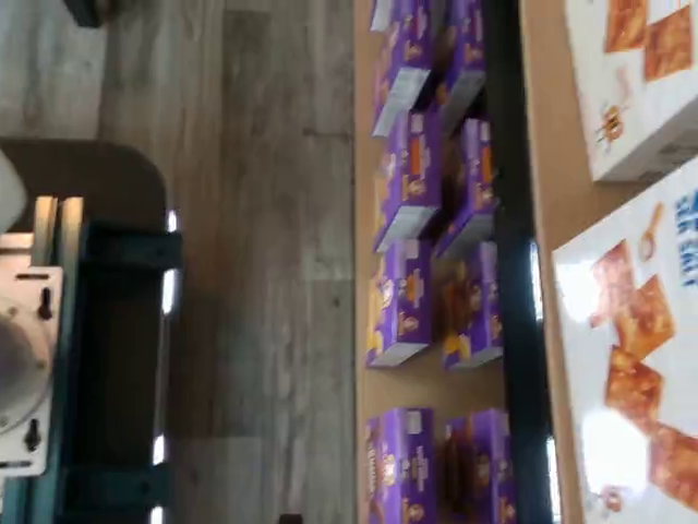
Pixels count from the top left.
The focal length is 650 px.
> Depth check: is pixel (111,427) in front of pixel (231,132) from the camera's point of view?
Yep
> From the camera, how far is pixel (513,354), in inches? Tell me briefly.
I'd estimate 15.5 inches.
> Which object has the greater depth, pixel (555,281) or pixel (252,382)? Tell me briefly.
Pixel (252,382), by depth.
> What depth would a depth sensor at the camera report for pixel (218,324), in inches? Tell me briefly.
Somewhere near 41.2 inches.
> How far from the camera would you say pixel (203,336) is, in inches? Tell me briefly.
It's about 40.9 inches away.
> I'd like to know the distance between pixel (231,132) and pixel (555,281). Measure in inches. Tell me briefly.
Approximately 35.2 inches.
